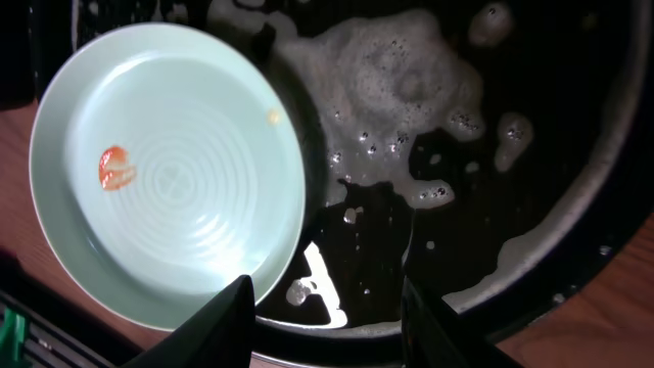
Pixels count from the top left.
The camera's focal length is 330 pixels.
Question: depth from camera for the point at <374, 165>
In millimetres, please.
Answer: Looks like 185 mm.

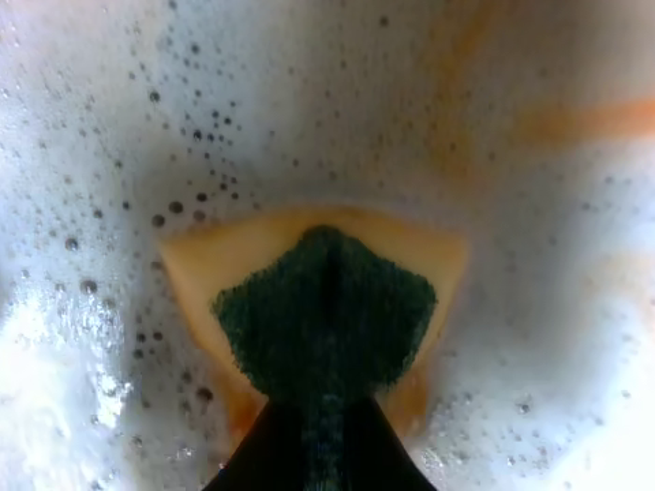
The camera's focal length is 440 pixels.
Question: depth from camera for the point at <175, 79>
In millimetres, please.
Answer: Looks like 77 mm.

